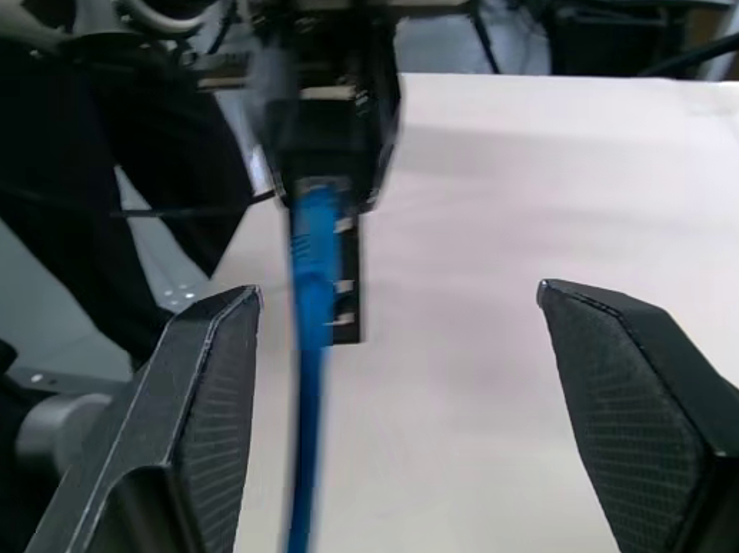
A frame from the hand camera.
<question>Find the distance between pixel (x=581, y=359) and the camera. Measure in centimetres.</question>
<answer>The camera is 8.8 centimetres from pixel (x=581, y=359).</answer>
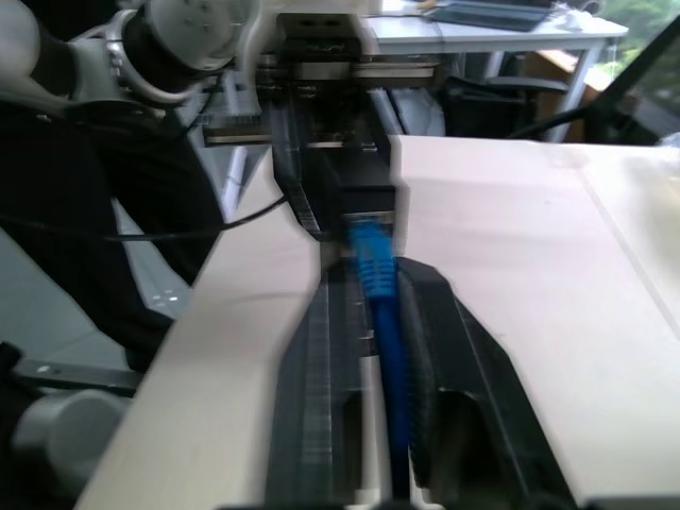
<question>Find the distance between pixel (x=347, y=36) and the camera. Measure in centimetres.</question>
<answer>The camera is 15.8 centimetres from pixel (x=347, y=36).</answer>
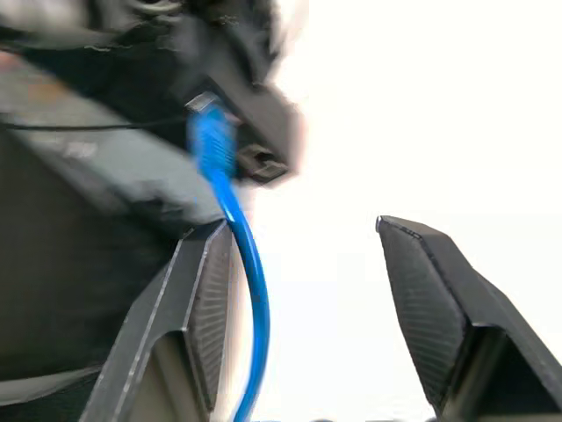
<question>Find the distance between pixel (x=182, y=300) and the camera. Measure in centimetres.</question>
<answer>The camera is 6.4 centimetres from pixel (x=182, y=300).</answer>
